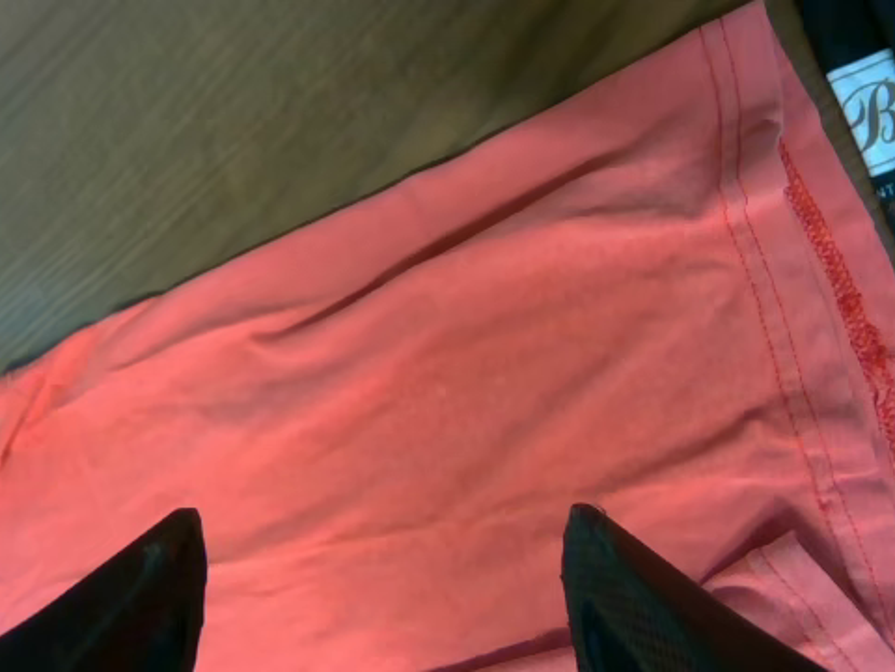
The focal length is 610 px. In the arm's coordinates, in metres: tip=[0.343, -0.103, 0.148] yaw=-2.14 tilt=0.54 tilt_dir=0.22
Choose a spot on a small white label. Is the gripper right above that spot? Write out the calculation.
Small white label: at (867, 84)
Where the gripper would land: (538, 400)
Gap right in the image ≈ 0.102 m
Gap up in the image ≈ 0.108 m
Image right, in the arm's axes = (cos(yaw), sin(yaw)) = (cos(-2.14), sin(-2.14)) = (-0.539, -0.842)
Image up, in the arm's axes = (-sin(yaw), cos(yaw)) = (0.842, -0.539)
Move = gap right * image right + gap up * image up = 0.102 * (-0.539, -0.842) + 0.108 * (0.842, -0.539) = (0.036, -0.144) m
New position = tip + move = (0.343, -0.103) + (0.036, -0.144) = (0.379, -0.247) m
Distance to move = sqrt(0.036^2 + (-0.144)^2) = 0.148 m
Lined up (within 0.02 m)? 0.148 >= 0.02, so no
